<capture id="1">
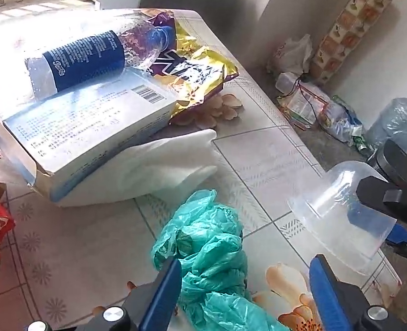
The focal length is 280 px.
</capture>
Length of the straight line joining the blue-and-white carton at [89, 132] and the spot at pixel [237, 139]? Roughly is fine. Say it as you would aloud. six inches
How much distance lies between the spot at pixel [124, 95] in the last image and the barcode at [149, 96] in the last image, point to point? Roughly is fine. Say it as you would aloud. one inch
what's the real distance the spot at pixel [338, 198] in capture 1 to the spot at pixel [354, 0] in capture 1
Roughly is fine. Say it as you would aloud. sixty inches
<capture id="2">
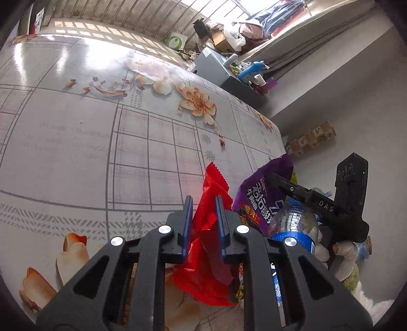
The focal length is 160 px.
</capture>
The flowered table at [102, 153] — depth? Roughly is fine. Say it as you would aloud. four inches
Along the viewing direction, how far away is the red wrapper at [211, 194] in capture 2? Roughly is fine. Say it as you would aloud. five inches
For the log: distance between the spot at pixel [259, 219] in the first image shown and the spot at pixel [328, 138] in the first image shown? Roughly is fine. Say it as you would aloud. forty-nine inches
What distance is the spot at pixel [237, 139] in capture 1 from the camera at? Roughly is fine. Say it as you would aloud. eleven inches
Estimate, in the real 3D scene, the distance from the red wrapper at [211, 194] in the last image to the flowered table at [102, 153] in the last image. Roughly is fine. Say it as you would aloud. four inches
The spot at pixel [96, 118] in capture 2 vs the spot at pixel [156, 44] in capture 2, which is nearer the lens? the spot at pixel [96, 118] in capture 2
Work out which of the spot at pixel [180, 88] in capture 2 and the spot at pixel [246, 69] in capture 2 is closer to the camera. the spot at pixel [180, 88] in capture 2
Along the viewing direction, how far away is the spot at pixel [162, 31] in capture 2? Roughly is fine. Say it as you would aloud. fifty-five inches
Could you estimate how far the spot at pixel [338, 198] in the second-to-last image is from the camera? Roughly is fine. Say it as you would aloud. six inches
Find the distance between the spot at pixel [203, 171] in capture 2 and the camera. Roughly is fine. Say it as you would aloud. six inches
